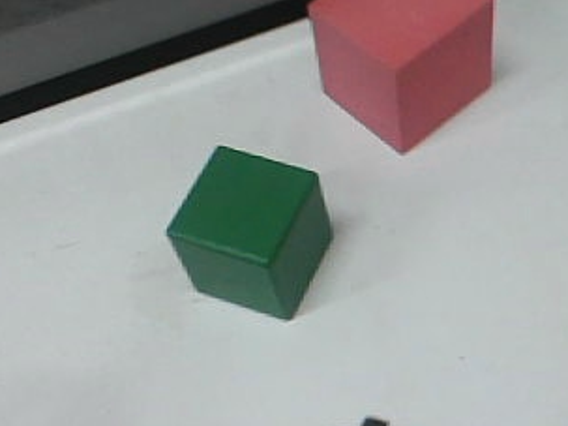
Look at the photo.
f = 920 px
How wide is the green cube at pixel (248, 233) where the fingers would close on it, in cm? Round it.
Close to 6 cm.
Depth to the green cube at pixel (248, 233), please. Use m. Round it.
The green cube at pixel (248, 233) sits about 0.36 m away.
